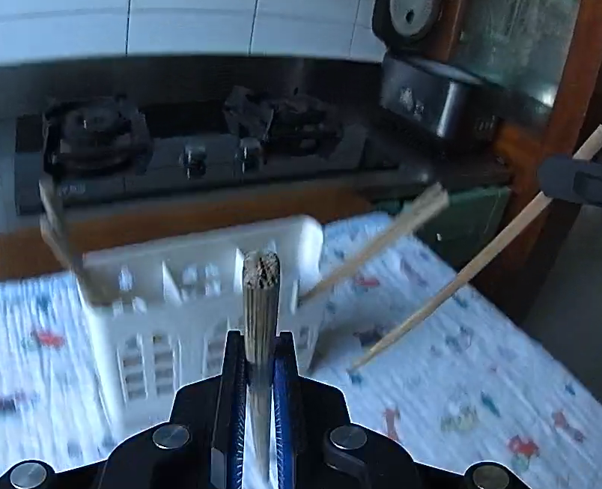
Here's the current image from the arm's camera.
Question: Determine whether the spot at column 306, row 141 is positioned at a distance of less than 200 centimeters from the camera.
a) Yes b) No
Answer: a

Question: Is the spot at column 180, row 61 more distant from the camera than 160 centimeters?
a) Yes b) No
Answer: b

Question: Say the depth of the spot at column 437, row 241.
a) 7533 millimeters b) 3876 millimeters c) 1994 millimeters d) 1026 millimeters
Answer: d

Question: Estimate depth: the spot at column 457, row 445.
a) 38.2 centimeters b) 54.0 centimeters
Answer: a

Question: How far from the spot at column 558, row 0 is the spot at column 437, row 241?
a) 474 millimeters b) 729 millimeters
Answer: b

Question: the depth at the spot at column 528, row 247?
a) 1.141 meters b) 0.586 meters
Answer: a

